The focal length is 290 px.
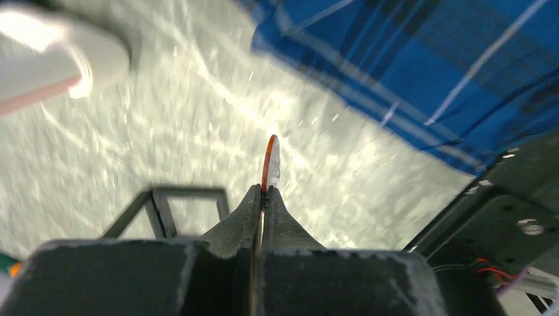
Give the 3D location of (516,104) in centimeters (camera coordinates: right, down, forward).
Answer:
(15.1, -3.5, 17.9)

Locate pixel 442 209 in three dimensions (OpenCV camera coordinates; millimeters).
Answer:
(136, 41, 234)

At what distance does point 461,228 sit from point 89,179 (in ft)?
1.12

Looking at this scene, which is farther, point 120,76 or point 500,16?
point 120,76

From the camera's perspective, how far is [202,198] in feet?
0.85

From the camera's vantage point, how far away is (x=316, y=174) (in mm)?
236

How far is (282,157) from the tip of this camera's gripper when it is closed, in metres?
0.09

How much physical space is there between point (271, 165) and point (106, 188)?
22.0cm

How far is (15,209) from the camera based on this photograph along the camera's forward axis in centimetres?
32.1

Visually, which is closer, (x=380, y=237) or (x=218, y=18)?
(x=218, y=18)

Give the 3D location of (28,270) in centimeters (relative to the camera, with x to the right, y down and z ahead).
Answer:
(-2.9, 1.3, 3.2)

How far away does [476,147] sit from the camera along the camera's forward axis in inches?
7.33

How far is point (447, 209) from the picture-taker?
0.23m

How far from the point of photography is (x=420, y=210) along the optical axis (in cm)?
23.8

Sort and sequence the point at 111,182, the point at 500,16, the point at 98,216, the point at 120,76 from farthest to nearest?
the point at 98,216 → the point at 111,182 → the point at 120,76 → the point at 500,16

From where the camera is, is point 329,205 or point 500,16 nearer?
point 500,16

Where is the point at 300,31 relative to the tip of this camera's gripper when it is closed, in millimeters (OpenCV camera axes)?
(18, -86, 3)

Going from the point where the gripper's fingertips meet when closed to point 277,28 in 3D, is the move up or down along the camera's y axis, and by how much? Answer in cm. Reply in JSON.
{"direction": "up", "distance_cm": 8.6}

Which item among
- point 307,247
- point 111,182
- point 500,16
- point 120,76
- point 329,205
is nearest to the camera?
point 307,247

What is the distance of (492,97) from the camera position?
0.588 ft

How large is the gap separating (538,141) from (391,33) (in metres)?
0.13

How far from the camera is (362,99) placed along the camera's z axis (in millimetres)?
191

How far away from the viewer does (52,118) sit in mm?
250

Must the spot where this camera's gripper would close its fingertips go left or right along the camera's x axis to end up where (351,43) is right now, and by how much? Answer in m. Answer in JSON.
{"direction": "right", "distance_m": 0.050}

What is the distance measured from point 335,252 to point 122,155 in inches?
10.63

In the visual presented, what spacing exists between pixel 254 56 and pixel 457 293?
0.778ft

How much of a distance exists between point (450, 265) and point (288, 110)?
192mm
